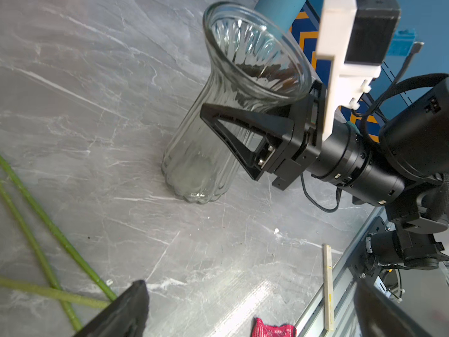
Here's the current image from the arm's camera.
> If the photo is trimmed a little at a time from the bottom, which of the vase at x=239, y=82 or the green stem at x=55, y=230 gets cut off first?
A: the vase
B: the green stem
B: the green stem
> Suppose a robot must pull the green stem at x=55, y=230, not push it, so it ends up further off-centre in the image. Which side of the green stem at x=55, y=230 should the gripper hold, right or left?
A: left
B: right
A: left
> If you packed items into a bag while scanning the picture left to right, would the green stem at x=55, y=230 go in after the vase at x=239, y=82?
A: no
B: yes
A: no
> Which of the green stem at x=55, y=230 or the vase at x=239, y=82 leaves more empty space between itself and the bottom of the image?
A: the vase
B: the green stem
A: the vase
